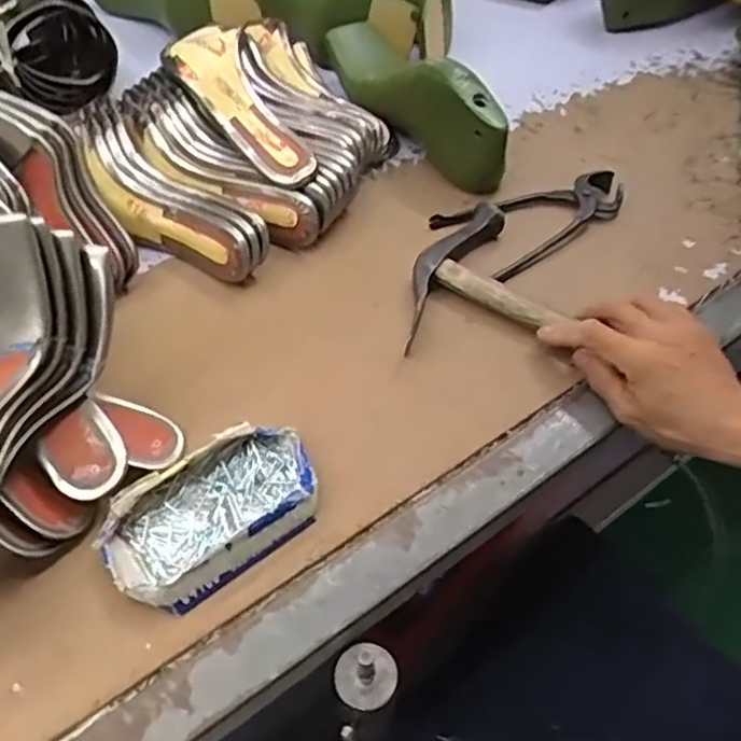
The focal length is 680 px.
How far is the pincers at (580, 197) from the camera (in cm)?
60.3
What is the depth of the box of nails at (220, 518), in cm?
43.0
